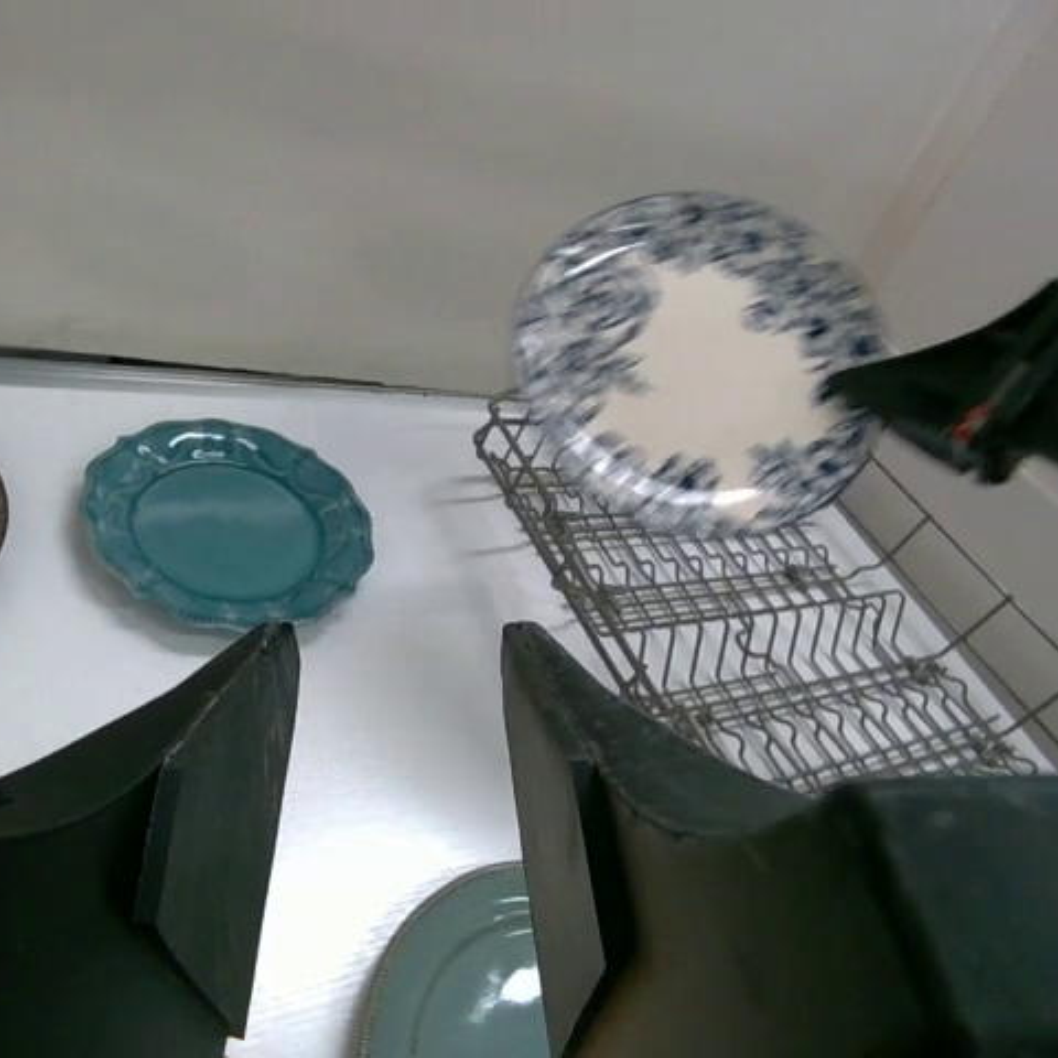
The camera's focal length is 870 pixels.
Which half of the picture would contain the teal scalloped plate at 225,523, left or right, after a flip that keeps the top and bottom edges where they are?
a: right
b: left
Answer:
a
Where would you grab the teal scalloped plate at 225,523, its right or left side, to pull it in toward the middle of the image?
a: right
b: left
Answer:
a
